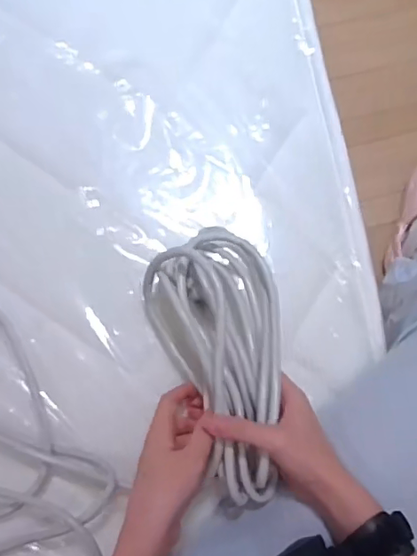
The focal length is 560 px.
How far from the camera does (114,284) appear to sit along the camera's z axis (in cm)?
51.2

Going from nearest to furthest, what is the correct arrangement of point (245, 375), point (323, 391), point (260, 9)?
point (245, 375) → point (323, 391) → point (260, 9)

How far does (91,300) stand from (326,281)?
21.7 cm

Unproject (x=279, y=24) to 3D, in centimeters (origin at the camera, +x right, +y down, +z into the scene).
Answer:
(7.1, -24.0, 59.4)

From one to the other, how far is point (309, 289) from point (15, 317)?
26.7 cm

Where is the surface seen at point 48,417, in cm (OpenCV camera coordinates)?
(-13.8, 12.3, 47.3)

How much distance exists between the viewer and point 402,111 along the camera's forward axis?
1.30 metres

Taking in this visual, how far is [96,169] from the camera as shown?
536 mm

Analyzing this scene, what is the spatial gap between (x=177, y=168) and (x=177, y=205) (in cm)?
3.5

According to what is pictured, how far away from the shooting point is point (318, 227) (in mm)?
538

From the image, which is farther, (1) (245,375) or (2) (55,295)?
(2) (55,295)

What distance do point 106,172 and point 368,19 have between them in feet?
3.25

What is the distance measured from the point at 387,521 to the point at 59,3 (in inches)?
21.52

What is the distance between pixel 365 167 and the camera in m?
1.10

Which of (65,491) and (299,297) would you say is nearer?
(65,491)

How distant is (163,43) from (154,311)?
0.26 m

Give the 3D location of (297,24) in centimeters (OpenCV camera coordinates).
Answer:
(8.9, -24.0, 59.5)

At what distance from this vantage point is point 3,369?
1.602 ft

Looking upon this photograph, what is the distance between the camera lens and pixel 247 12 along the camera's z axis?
0.60 meters

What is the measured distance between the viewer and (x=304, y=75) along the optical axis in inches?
22.53

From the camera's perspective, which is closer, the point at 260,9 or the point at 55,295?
the point at 55,295

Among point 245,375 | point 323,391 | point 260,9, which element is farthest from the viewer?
point 260,9

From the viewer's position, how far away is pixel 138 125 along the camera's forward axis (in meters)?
0.54
